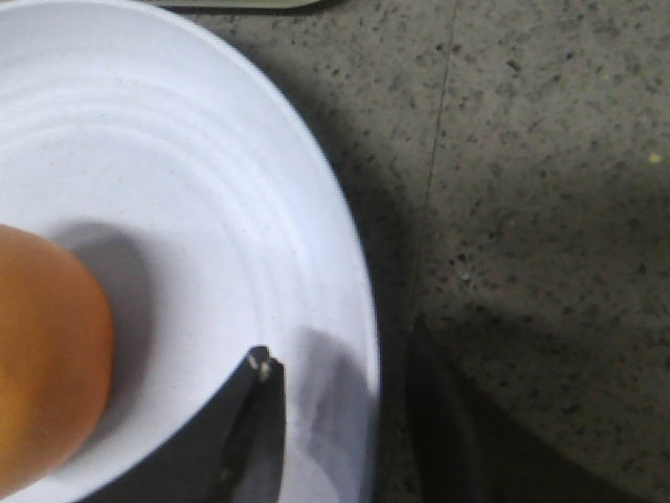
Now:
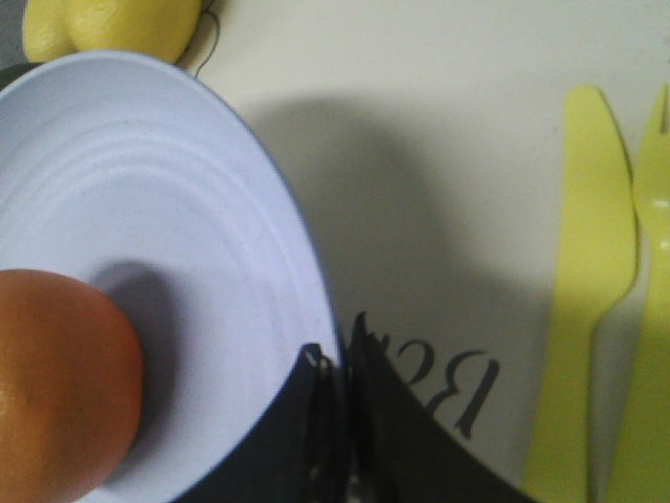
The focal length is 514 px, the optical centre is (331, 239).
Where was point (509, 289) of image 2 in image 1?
out of view
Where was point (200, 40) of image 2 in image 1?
out of view
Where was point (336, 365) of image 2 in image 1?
on the gripper
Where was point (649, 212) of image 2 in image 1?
out of view
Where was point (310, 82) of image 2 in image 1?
out of view
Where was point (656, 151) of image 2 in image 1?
out of view
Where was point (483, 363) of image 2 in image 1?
out of view
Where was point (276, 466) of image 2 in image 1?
on the gripper
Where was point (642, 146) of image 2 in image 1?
out of view
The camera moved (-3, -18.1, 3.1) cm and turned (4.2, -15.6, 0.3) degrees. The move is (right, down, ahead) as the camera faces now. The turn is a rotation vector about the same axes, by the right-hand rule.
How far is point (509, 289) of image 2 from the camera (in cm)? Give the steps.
In image 1: out of view, so can't triangulate
Estimated depth ≈ 17.4 cm
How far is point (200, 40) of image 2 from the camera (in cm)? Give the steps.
In image 1: out of view, so can't triangulate
Estimated depth ≈ 30.0 cm
